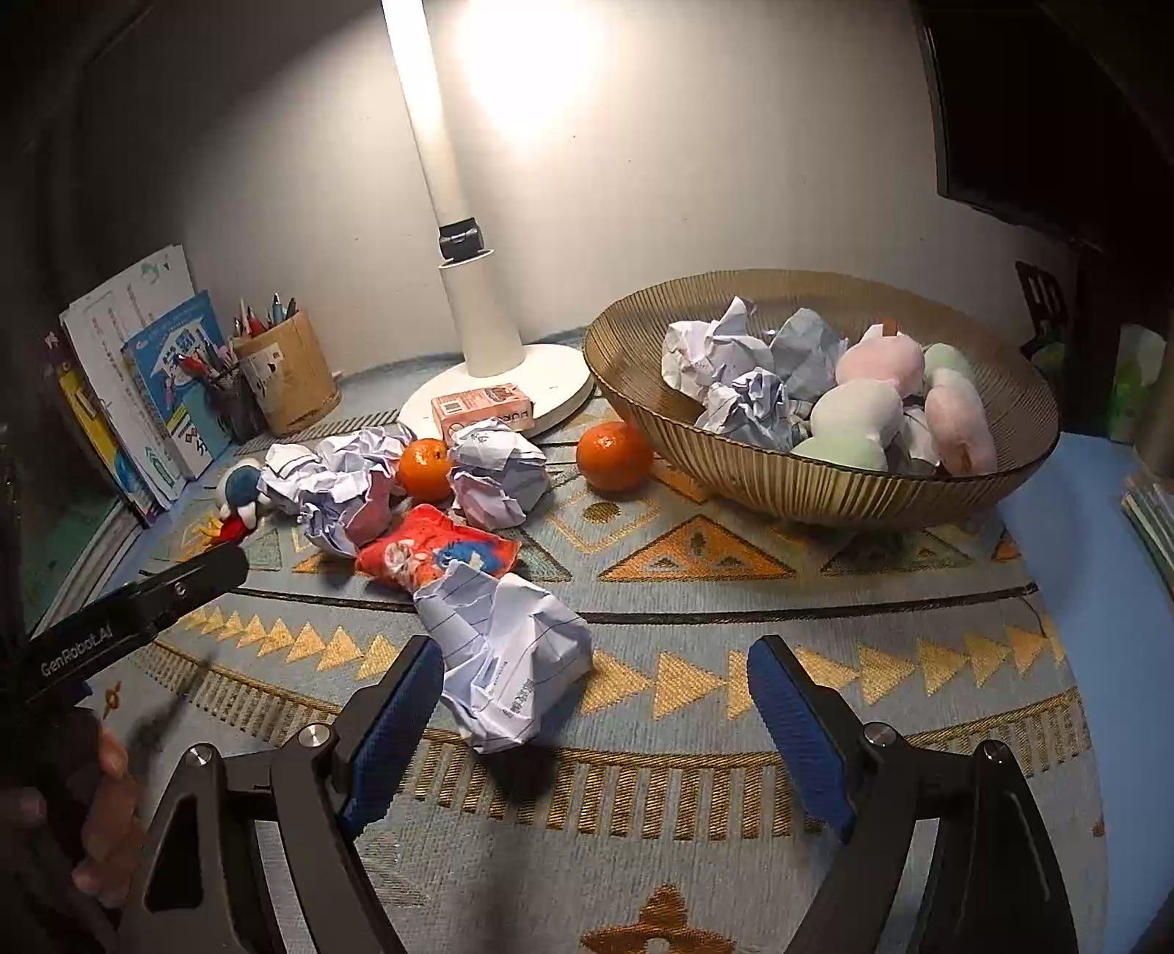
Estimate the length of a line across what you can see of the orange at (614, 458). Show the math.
True size ≈ 3.7 cm
Endpoints: (614, 421), (614, 492)
Size in pixels = 492 - 421 = 71 px
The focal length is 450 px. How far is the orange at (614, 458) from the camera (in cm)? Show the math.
Depth = focal length · true size / size in pixels = 450 · 3.7 / 71 = 23.5 cm
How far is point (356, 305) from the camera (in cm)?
39.8
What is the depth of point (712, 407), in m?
0.188
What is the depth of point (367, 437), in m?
0.268
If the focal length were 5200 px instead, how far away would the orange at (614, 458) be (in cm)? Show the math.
Depth = focal length · true size / size in pixels = 5200 · 3.7 / 71 = 271.0 cm
